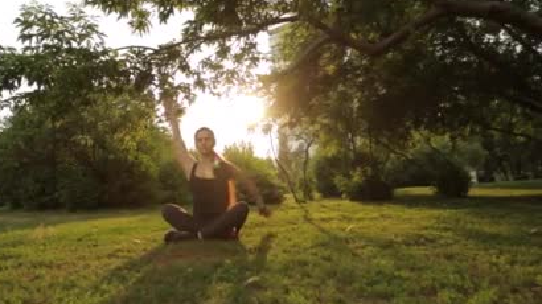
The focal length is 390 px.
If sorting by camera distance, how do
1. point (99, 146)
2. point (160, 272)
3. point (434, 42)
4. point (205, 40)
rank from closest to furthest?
point (160, 272)
point (205, 40)
point (434, 42)
point (99, 146)

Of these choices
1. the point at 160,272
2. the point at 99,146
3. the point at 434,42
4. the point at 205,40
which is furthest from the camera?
the point at 99,146

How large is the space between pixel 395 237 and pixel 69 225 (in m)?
8.36

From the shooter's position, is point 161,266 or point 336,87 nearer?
point 161,266

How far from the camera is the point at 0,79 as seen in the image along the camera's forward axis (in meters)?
5.02

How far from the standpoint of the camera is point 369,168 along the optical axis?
16.5 metres

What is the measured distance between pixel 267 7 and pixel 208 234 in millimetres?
4498

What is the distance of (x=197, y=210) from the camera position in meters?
6.91

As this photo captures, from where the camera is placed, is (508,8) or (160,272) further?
(508,8)

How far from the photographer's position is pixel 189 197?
20998mm

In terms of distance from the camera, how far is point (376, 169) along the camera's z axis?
1665cm

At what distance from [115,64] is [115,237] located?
3.47 metres

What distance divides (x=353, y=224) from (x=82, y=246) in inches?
218

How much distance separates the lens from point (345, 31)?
7.22 m

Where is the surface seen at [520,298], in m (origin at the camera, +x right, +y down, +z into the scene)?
(2.17, 1.28, 3.69)

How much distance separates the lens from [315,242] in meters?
6.47

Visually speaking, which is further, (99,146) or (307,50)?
(99,146)

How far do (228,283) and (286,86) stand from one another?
15.9ft

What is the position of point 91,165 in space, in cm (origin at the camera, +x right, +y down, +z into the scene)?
(-875, 68, 1813)

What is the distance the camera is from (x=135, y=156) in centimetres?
1829

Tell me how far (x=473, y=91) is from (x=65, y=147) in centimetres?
1819

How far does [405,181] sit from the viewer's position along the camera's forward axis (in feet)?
96.6

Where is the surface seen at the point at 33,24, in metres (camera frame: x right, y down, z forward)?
(-3.69, -1.98, 5.60)
